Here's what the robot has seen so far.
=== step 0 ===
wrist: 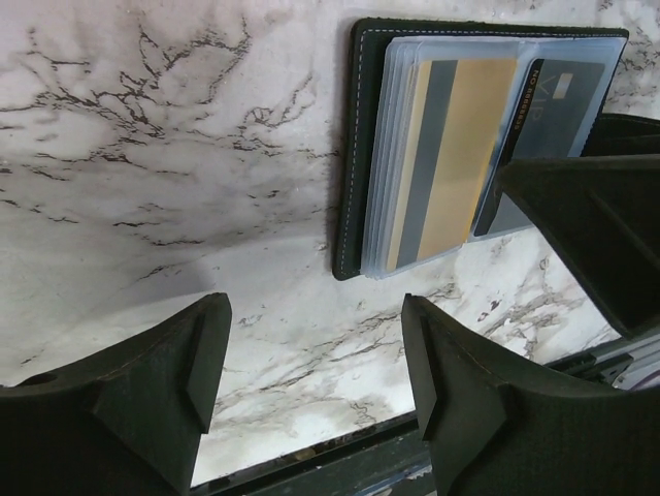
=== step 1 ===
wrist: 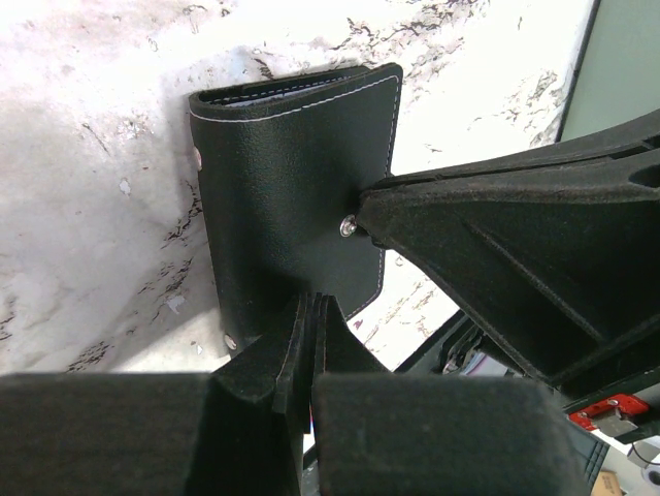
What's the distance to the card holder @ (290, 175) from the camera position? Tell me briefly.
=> Roughly 0.117 metres from the viewpoint.
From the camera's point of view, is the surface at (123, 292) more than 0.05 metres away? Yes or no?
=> yes
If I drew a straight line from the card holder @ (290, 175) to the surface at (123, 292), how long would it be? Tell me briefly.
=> roughly 0.060 metres
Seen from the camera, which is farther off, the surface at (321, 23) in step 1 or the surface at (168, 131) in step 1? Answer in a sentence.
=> The surface at (321, 23) in step 1 is the more distant one.
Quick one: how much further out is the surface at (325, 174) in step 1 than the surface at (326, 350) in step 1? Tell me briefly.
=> 0.036 metres, approximately.
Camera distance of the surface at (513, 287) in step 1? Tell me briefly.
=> 0.117 metres, roughly.
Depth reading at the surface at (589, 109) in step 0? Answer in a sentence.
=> The surface at (589, 109) in step 0 sits about 0.201 metres away.
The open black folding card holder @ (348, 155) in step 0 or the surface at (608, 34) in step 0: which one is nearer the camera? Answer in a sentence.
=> The open black folding card holder @ (348, 155) in step 0 is closer to the camera.
